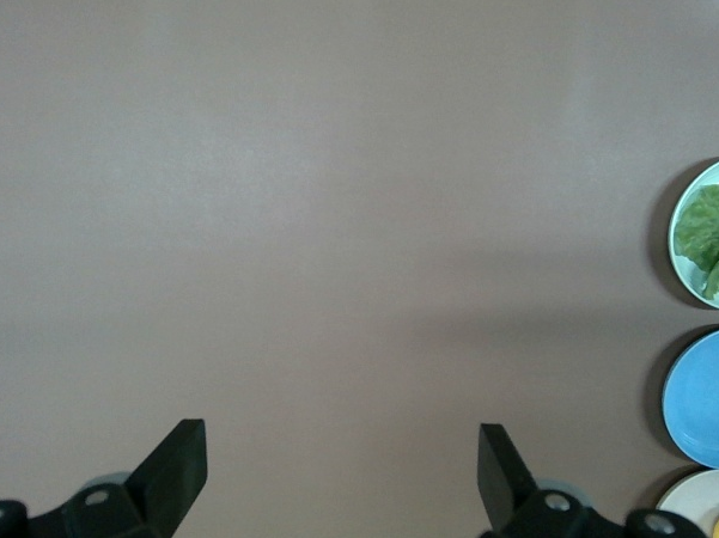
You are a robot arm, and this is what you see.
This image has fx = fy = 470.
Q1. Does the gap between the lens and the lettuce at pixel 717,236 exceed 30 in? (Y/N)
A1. N.

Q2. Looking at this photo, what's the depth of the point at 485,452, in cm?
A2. Depth: 13.8 cm.

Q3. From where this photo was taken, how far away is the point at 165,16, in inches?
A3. Around 22.0 in.

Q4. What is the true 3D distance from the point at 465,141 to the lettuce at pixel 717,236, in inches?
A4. About 13.4 in.

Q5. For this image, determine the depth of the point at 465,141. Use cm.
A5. Estimated at 57.2 cm.

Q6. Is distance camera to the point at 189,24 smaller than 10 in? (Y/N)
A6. N.

